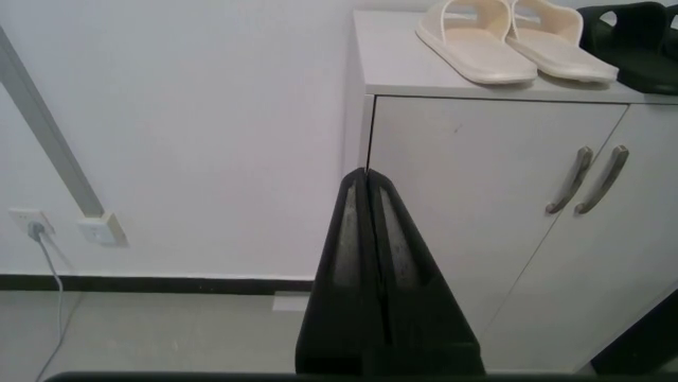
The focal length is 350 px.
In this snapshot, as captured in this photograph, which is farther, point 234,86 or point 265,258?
point 265,258

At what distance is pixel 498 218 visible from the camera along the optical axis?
0.46 meters

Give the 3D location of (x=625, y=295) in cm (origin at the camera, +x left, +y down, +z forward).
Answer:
(-50.8, 17.5, 59.0)

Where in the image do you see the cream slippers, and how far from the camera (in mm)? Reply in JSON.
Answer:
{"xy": [513, 42], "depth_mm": 403}

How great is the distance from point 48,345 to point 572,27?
131.0 cm

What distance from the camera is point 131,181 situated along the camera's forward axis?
2.550 ft

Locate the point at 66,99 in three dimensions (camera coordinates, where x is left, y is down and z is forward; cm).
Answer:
(50.9, -18.2, 65.5)

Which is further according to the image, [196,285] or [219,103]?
[196,285]

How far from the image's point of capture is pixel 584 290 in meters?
0.58

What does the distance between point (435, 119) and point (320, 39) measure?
0.33 metres

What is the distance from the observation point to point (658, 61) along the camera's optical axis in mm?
380

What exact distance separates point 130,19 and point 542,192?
684 millimetres

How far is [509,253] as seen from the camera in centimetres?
50.6

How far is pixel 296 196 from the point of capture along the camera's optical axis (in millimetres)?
809

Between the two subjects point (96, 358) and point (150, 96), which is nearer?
point (150, 96)

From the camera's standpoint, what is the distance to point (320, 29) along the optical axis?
59.3 centimetres

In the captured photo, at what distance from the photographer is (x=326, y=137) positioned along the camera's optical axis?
2.332ft

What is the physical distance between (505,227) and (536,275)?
14.4 cm
